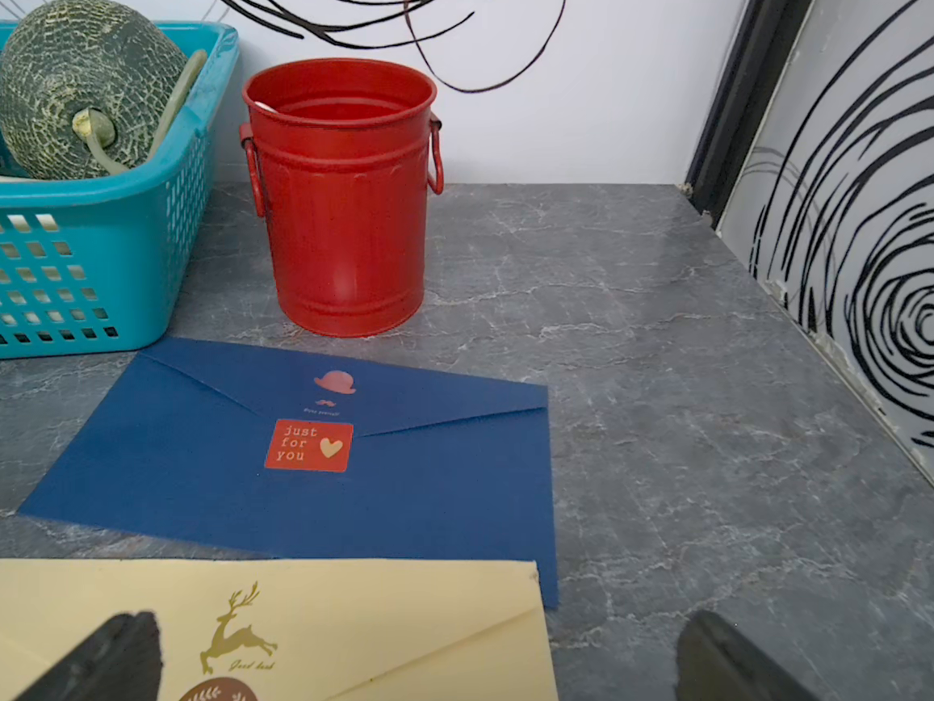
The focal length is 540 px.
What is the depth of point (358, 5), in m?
0.41
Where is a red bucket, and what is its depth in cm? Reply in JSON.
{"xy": [342, 224], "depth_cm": 26.9}
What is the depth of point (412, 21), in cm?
42.1
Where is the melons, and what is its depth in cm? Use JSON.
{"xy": [85, 85], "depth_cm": 30.5}
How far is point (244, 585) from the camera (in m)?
0.20
